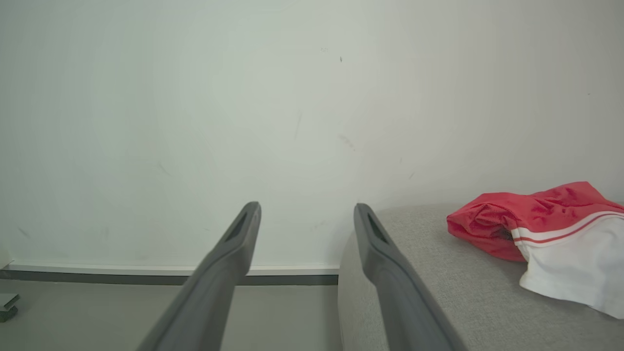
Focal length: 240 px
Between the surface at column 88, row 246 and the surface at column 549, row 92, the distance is 48 in.
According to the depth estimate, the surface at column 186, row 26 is 17 in from the camera.
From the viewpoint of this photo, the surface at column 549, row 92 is 19 in away.
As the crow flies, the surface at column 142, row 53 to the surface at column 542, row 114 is 33 in.
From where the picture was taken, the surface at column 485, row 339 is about 8 in away.
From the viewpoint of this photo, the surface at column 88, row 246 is 26 in away.
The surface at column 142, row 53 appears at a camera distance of 18 in.
